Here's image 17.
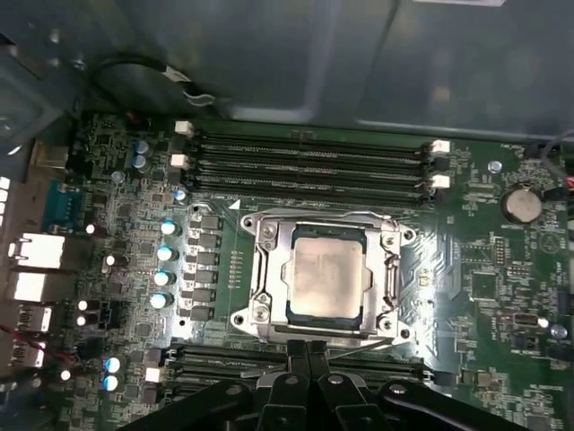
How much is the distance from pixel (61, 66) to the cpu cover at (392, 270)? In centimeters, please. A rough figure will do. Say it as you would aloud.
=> nineteen centimetres
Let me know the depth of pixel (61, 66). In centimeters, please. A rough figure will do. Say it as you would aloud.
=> sixteen centimetres
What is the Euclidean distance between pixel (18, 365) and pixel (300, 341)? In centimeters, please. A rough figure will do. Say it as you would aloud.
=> fifteen centimetres
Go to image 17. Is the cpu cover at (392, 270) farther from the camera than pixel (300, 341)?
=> yep
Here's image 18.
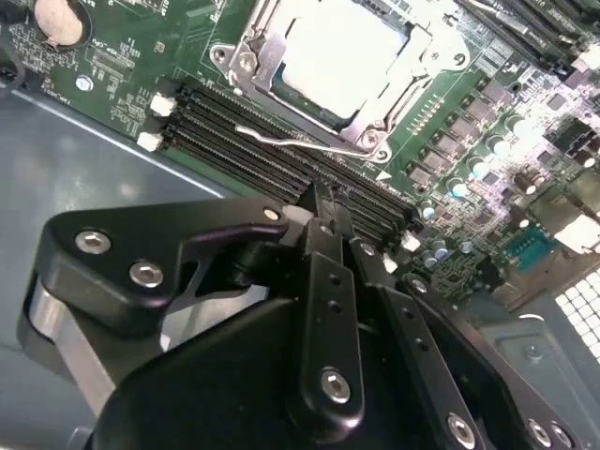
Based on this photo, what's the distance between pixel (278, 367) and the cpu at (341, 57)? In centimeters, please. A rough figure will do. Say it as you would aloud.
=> fourteen centimetres
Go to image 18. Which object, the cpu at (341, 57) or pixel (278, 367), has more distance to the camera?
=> the cpu at (341, 57)
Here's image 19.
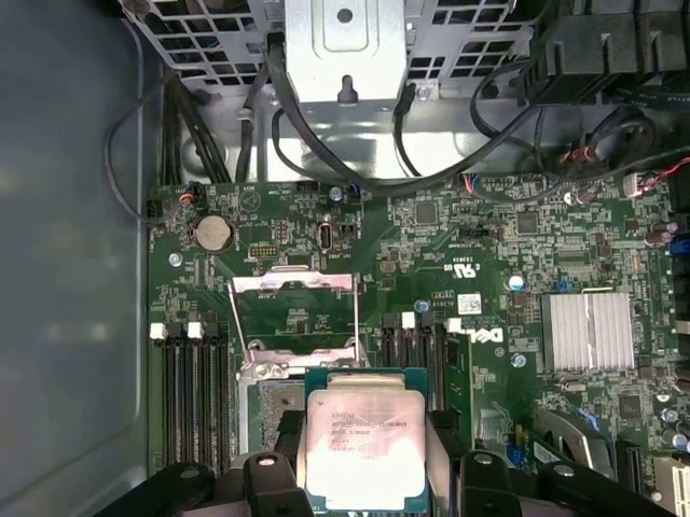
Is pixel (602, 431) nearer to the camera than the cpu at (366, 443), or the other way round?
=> the cpu at (366, 443)
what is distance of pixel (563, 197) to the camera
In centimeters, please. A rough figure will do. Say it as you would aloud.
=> twenty-five centimetres
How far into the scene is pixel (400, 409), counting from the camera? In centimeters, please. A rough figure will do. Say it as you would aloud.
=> fifteen centimetres
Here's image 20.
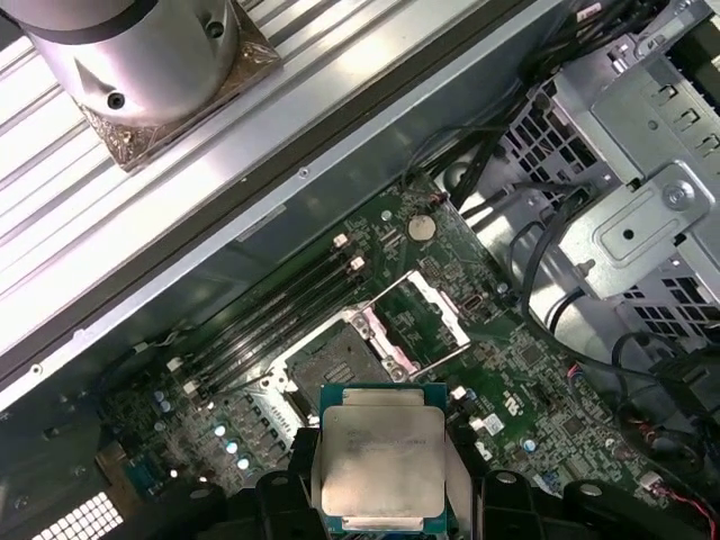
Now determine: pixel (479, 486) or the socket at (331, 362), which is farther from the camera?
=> the socket at (331, 362)
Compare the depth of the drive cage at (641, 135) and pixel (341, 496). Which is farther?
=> the drive cage at (641, 135)
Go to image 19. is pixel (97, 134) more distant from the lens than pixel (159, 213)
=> nope
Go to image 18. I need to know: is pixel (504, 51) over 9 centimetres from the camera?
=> yep
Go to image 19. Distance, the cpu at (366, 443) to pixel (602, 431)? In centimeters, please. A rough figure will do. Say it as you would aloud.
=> sixteen centimetres
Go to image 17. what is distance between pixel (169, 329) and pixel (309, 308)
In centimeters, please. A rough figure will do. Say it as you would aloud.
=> eight centimetres
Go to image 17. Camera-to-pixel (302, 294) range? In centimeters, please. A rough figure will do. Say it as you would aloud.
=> twenty centimetres
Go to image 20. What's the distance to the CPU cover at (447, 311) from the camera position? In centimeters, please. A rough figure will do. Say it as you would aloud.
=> twenty-eight centimetres
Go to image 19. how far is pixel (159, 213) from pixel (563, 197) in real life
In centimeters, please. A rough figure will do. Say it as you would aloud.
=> twenty-three centimetres
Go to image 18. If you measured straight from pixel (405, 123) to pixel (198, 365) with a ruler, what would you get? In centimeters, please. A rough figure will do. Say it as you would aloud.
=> sixteen centimetres
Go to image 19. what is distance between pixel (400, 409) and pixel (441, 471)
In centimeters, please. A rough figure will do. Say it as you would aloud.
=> three centimetres
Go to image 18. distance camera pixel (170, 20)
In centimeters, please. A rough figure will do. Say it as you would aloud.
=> sixteen centimetres
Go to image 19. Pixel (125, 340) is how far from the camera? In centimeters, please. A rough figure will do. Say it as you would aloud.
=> twenty-three centimetres
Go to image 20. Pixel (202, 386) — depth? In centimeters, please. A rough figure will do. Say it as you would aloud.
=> thirty-two centimetres
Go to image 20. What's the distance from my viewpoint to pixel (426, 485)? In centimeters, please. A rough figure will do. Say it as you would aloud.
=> fifteen centimetres
